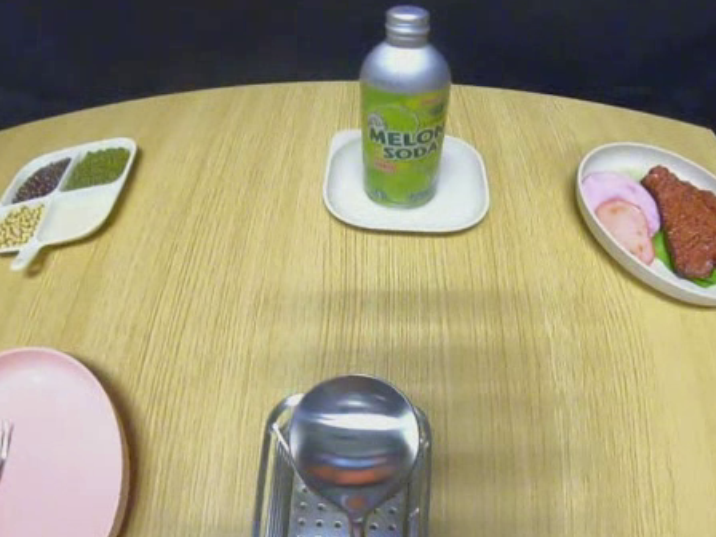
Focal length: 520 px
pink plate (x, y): 43,509
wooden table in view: Y.
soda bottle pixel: 405,107
